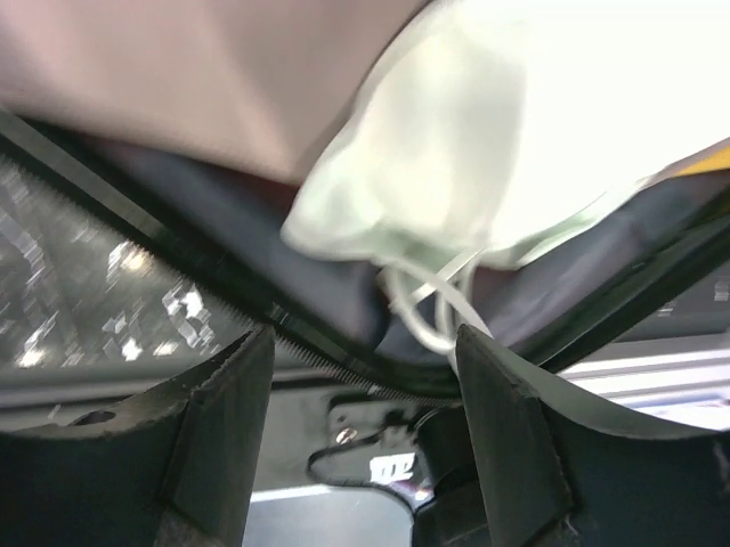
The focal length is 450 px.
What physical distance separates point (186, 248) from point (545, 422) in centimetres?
12.0

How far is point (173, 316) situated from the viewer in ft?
0.94

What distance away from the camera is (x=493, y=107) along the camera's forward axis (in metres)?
0.13

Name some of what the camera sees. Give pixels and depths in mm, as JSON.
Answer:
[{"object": "pale bag", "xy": [479, 148], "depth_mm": 140}]

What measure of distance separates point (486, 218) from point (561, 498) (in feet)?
0.35

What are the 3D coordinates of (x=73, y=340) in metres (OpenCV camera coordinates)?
(-0.191, 0.040, 0.285)

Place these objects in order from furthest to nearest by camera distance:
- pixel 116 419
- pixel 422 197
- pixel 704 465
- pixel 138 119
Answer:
pixel 422 197 → pixel 138 119 → pixel 116 419 → pixel 704 465

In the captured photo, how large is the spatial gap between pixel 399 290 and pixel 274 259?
0.193 ft

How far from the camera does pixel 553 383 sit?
3.69 inches

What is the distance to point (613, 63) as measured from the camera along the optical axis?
0.414 feet

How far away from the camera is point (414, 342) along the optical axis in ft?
0.67

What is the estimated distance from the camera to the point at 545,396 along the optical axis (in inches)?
3.41

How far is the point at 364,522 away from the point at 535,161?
0.42 metres

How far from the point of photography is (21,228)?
0.800ft

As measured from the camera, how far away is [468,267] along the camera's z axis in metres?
0.20

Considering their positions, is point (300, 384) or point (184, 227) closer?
point (184, 227)

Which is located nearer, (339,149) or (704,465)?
(704,465)

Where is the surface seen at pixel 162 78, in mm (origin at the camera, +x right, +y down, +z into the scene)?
(-58, -57, 125)
